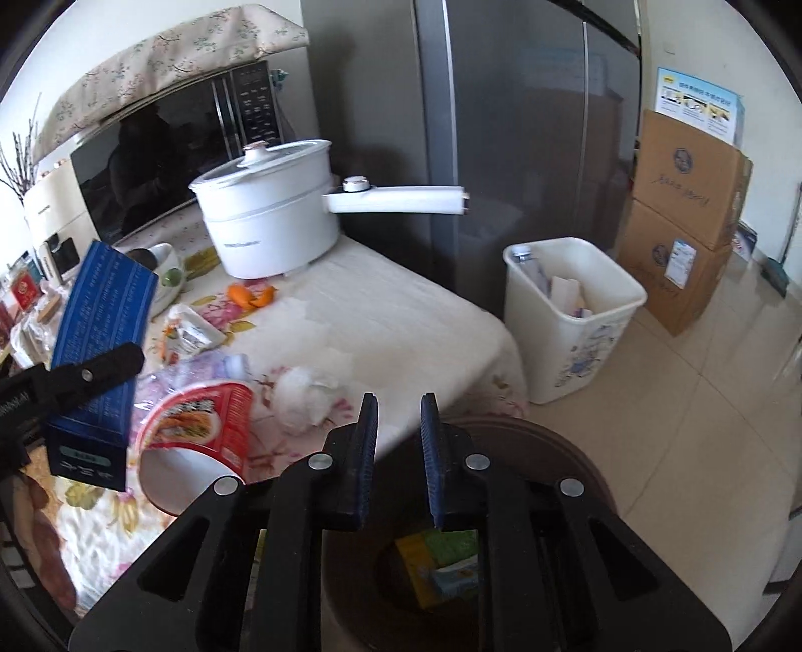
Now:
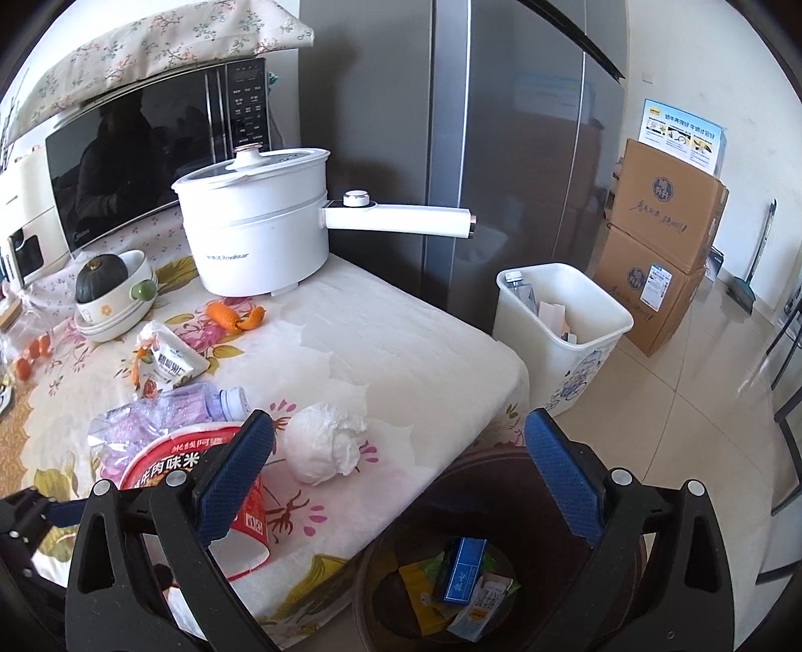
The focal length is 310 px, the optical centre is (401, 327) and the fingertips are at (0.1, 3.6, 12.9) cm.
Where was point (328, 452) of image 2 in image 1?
[302, 405]
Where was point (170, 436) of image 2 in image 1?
[181, 392]
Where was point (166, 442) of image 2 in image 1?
[178, 396]
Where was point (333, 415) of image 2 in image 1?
[309, 373]
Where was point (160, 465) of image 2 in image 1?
[169, 412]
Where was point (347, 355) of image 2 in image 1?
[343, 327]
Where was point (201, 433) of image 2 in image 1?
[204, 388]
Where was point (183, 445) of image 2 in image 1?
[188, 397]
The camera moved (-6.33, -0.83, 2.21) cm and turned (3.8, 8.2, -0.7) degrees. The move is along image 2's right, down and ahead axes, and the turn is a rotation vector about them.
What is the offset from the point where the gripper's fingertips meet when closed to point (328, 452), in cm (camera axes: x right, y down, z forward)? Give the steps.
Same point in image 1: (302, 405)
Lens distortion: small
With the camera's turn undone = (302, 405) rotated by (-3.8, -8.2, 0.7) degrees = (247, 431)
Parallax in x = 247 - 328 = -81 px
Pixels from centre = 247 - 401 = -154 px
Depth = (focal length * move right - pixels from centre * move ahead) / parallax = (310 * (-6.33) - (-154) * 2.21) / (-81) = (-1962.3 - (-340.34)) / (-81) = -1621.96 / (-81) = 20.0 cm
Right of the camera: about -5.1 cm
Down from the camera: about 8.7 cm
Offset = (right, down, depth) - fingertips = (-5.1, 8.7, 20.0) - (0.1, 3.6, 12.9) = (-5.2, 5.1, 7.1) cm
Is that point where the fingertips would close? no
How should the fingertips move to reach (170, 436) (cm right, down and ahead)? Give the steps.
Same point in image 1: (181, 392)
Lens distortion: too large to triangulate
Depth: about 16.4 cm
Right of the camera: about -16.4 cm
Down from the camera: about 7.7 cm
Offset = (right, down, depth) - fingertips = (-16.4, 7.7, 16.4) - (0.1, 3.6, 12.9) = (-16.5, 4.1, 3.5) cm
Is that point where the fingertips would close? no
